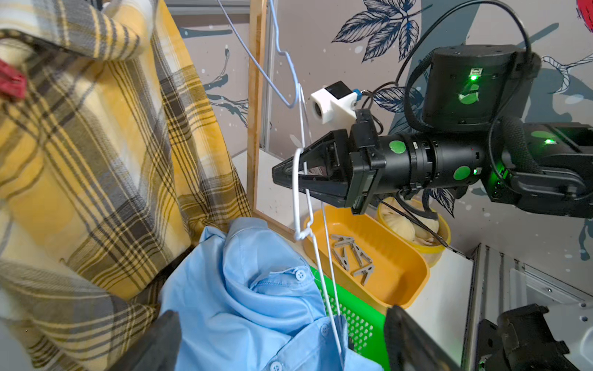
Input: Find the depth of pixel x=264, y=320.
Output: 29.6 centimeters.
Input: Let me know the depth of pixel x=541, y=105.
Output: 50.2 centimeters.
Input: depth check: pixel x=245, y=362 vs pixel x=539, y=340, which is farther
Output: Pixel x=539, y=340.
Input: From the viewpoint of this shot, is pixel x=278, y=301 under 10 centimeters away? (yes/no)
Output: No.
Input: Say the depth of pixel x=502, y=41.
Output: 48.9 centimeters.
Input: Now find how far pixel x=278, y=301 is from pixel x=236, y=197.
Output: 26.2 centimeters.
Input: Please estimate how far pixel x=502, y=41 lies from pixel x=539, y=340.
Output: 46.8 centimeters.
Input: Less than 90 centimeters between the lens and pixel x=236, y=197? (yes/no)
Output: Yes.
